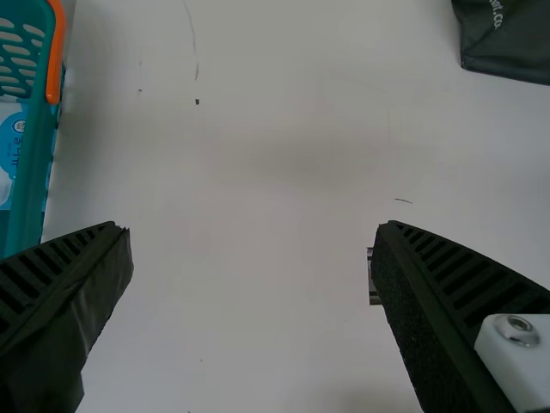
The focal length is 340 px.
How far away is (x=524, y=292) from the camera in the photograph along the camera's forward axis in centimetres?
7.5

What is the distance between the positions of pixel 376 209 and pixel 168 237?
8.91 inches

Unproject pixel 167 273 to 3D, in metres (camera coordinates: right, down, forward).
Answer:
(-0.101, 0.067, 0.312)

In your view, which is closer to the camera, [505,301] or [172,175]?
[505,301]

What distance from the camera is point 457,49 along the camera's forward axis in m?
0.46

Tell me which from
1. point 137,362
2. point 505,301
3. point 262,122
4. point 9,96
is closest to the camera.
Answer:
point 505,301

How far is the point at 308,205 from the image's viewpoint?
362 millimetres

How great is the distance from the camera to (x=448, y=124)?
43.1 centimetres

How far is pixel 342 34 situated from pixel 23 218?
39.6 centimetres

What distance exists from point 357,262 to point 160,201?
21.4 cm

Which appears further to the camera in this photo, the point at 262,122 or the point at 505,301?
the point at 262,122

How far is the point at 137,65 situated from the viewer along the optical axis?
0.35 meters

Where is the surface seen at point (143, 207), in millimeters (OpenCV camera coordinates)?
(-126, 6, 320)

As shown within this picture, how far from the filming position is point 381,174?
1.286ft

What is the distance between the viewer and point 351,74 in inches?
16.31

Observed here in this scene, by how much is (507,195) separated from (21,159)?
0.52 m

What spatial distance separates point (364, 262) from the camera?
36.2 centimetres

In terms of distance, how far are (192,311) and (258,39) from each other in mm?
310

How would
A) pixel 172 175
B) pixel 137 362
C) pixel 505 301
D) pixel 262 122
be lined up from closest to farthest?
1. pixel 505 301
2. pixel 137 362
3. pixel 172 175
4. pixel 262 122

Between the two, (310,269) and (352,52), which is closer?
(310,269)

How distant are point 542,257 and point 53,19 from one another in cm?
58.1

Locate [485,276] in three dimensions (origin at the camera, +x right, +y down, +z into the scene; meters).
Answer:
(0.051, 0.018, 0.081)

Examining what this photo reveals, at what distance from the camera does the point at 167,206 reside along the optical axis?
12.83 inches
